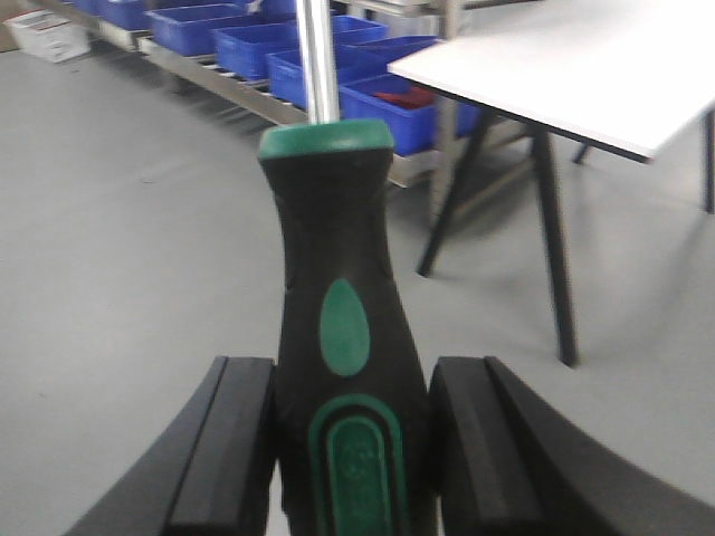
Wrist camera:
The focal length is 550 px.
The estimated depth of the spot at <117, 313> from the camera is 1.77 m.
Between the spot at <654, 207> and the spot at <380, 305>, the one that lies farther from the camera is the spot at <654, 207>.
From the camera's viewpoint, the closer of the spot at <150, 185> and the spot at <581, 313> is the spot at <581, 313>.
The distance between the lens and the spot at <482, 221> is 2.05 m.
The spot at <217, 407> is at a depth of 0.09 m.
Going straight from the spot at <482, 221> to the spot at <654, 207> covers 0.64 m.
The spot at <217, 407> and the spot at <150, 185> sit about 2.45 m from each other.
